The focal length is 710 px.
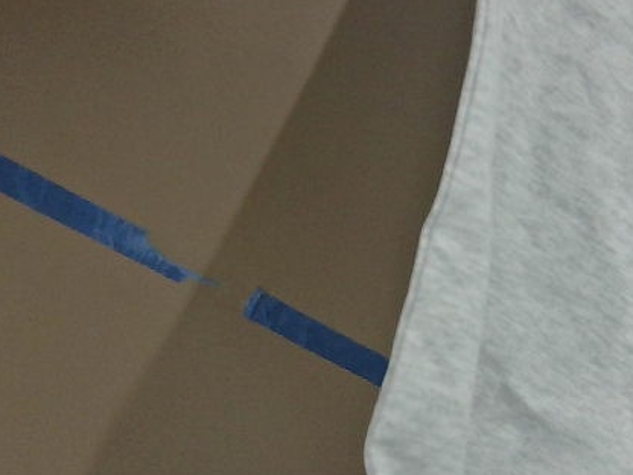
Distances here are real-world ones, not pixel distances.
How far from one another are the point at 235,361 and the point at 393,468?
0.198 ft

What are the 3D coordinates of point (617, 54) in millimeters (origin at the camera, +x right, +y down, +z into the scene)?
(99, -60, 228)

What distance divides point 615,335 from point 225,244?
13.8cm

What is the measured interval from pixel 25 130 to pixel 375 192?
0.348 feet

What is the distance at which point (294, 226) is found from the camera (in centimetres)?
22.7

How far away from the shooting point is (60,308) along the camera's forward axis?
22.1 cm

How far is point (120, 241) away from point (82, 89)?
4.6 cm

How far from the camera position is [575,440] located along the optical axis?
0.245 meters

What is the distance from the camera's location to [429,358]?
0.217 meters

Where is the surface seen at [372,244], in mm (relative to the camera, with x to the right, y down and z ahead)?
(18, 2, 230)

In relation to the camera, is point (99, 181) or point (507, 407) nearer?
point (99, 181)

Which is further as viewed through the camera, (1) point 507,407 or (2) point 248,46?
(1) point 507,407

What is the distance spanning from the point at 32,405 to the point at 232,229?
0.270 ft

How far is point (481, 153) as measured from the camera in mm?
223

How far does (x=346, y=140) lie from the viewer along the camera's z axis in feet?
0.733

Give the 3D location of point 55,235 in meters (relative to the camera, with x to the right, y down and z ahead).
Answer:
(-0.078, -0.001, 0.217)

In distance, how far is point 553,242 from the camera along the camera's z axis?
237 millimetres

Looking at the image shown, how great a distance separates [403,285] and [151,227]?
3.27 inches

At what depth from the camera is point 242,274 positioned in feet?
0.746

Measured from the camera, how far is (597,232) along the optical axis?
0.783 ft
